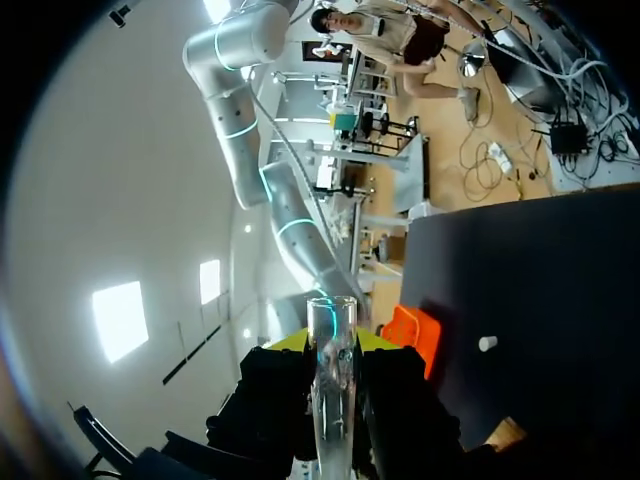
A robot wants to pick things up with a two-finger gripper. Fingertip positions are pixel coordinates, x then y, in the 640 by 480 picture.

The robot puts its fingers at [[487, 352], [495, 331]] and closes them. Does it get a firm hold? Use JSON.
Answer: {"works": true}

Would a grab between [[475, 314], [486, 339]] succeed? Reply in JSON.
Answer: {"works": false, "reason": "finger_hits_object"}

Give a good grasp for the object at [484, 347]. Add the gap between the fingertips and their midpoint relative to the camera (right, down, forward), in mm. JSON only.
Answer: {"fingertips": [[490, 329], [492, 355]], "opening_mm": 43, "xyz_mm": [247, 142, 234]}

